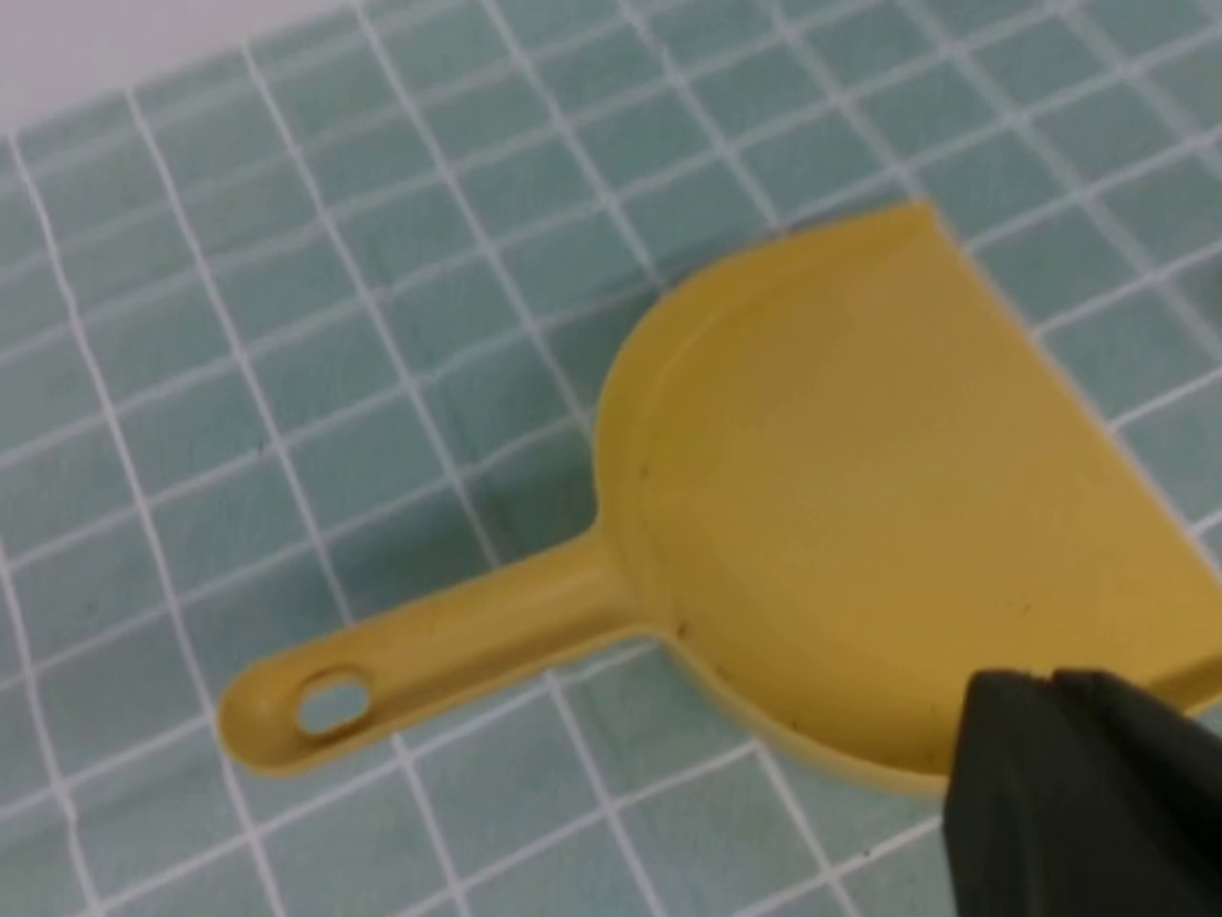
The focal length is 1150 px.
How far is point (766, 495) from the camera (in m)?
0.368
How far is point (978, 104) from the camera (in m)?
0.428
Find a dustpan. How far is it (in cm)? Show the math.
Position in the image: (898, 537)
Edge pixels: (217, 719), (1107, 436)
Span in pixels = √((1107 − 217)² + (719 − 436)²) = 934 px
Actual span ≈ 27.6 cm
Distance from the camera = focal length × actual span ÷ span in pixels = 1150 × 27.6 ÷ 934 = 34.0 cm
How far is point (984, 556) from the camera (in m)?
0.352
